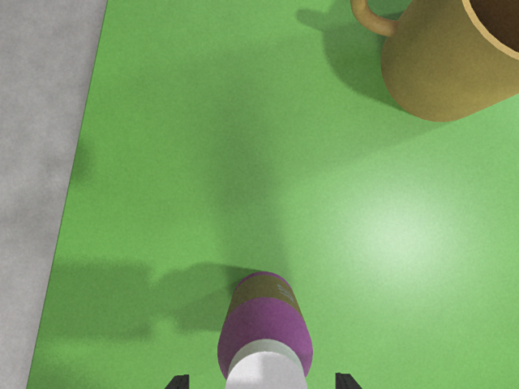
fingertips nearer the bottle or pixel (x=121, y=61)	The bottle.
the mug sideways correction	Right: 9.4 centimeters.
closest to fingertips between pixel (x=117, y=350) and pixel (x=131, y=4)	Pixel (x=117, y=350).
